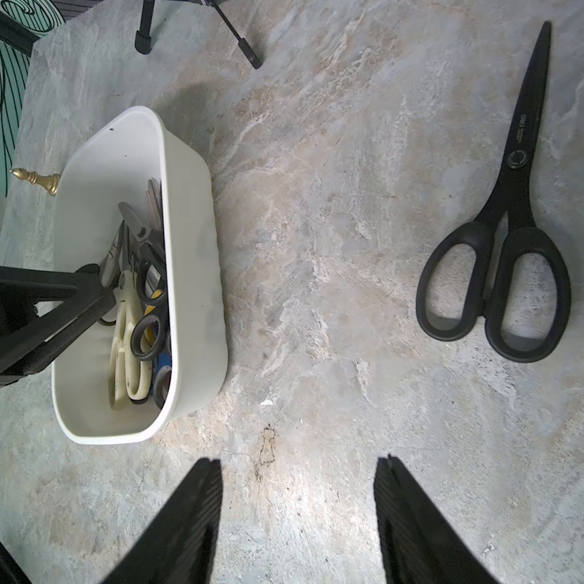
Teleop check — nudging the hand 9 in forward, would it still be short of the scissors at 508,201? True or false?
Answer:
false
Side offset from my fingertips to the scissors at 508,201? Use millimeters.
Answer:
right: 116 mm
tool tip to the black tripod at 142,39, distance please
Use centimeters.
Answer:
43.9 cm
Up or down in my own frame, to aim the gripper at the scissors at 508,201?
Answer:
up
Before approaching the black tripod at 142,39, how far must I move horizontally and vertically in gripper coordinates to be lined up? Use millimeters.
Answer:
left: 169 mm, then up: 156 mm
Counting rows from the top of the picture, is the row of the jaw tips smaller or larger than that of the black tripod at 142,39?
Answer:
larger
